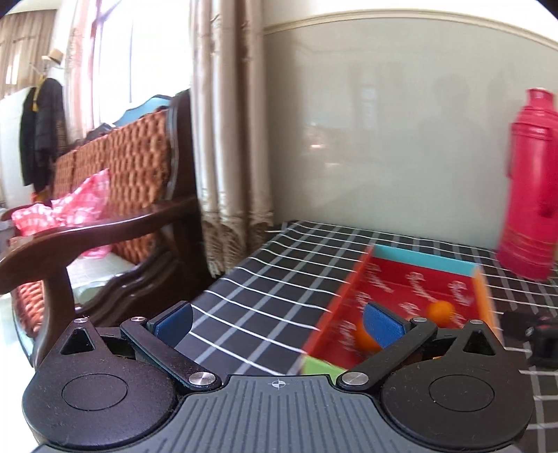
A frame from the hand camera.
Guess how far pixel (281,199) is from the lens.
Roughly 687 mm.
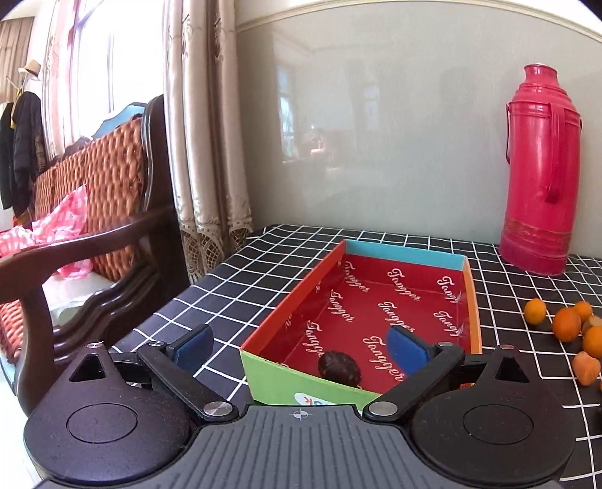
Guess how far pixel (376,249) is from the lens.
Roughly 352 mm.
